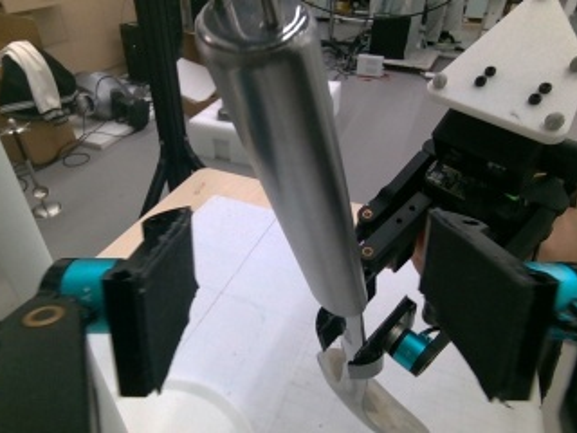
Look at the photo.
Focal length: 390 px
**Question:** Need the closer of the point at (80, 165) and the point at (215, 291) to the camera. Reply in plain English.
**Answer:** Of the two, the point at (80, 165) and the point at (215, 291), the one nearest the camera is the point at (215, 291).

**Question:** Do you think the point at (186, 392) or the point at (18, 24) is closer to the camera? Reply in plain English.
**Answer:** In the depth comparison of the point at (186, 392) and the point at (18, 24), the closer one is the point at (186, 392).

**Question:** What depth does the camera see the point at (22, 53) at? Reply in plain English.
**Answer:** In this image, the depth of the point at (22, 53) is roughly 1.67m.

